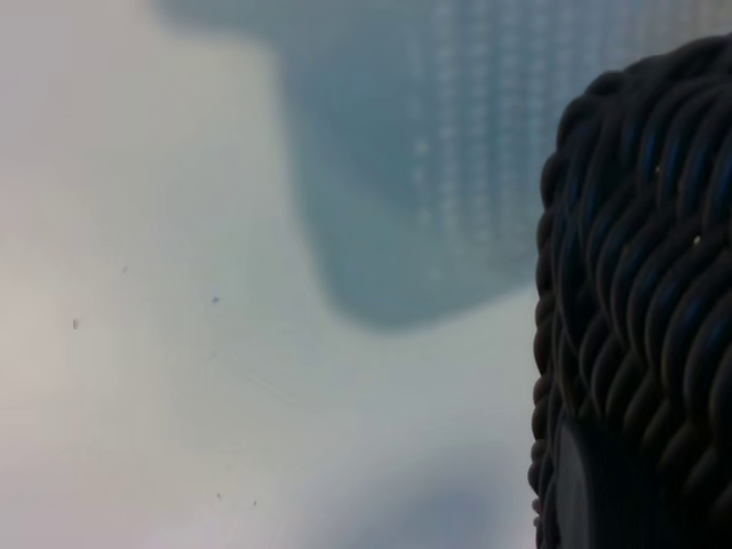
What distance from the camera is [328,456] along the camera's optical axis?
284 millimetres

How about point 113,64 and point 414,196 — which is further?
point 414,196

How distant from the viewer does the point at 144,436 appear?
0.759 ft

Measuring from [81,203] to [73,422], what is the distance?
84 millimetres

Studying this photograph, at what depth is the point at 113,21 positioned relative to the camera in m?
0.167

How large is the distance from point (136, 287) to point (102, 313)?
0.014m

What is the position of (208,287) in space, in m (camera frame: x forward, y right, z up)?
(0.216, -0.060, -0.010)

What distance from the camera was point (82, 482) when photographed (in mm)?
227

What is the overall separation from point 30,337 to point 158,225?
0.055 m

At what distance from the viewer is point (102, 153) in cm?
18.1

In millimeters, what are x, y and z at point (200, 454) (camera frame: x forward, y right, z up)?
(248, -72, -81)

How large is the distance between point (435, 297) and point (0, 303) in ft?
0.544

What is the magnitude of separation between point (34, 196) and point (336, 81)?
0.101 meters

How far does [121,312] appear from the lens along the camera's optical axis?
206 millimetres

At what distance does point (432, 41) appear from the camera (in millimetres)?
212

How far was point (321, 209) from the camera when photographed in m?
0.223

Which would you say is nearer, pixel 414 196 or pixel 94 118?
pixel 94 118

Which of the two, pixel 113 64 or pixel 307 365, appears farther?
pixel 307 365

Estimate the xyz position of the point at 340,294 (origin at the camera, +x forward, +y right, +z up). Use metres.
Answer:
(0.244, -0.014, -0.015)

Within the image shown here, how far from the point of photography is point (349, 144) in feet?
0.706

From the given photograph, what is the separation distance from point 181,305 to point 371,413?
0.113 metres
